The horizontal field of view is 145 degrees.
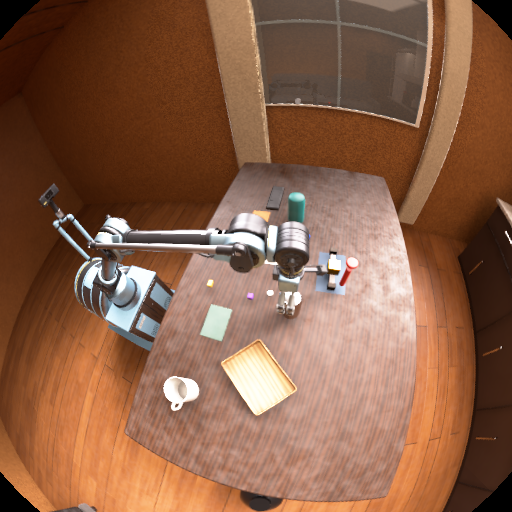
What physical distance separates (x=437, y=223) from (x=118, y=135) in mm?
3843

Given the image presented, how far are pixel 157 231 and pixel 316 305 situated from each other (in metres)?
0.59

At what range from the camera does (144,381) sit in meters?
0.59

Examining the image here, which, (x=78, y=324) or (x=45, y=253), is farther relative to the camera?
(x=45, y=253)

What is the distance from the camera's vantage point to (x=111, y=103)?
134.8cm

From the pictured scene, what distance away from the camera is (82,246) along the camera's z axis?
7.668 ft

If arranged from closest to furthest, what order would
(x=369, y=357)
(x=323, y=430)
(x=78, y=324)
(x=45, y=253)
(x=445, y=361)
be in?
(x=323, y=430), (x=369, y=357), (x=445, y=361), (x=78, y=324), (x=45, y=253)

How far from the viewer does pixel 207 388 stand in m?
0.58

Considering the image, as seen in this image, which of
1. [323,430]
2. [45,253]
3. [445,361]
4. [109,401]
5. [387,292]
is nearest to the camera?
[323,430]

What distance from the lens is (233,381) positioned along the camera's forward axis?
22.48 inches

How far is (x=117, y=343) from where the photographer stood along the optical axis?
1.45 meters

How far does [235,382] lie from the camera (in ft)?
1.90

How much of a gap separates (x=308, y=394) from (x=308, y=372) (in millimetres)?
77

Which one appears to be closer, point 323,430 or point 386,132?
point 323,430

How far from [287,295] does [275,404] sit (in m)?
0.36

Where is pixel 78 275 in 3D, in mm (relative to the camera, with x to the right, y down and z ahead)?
(-1302, 143, 1072)

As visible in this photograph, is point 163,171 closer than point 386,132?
No

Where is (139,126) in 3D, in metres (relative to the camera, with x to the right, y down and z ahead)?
(-1.256, -1.396, 1.606)

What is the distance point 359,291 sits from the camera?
2.365 feet

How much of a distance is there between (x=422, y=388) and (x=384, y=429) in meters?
1.09

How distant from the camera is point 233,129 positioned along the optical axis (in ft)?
4.57

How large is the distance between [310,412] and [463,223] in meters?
2.56

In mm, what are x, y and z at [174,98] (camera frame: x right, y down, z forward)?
(-735, -1420, 1325)
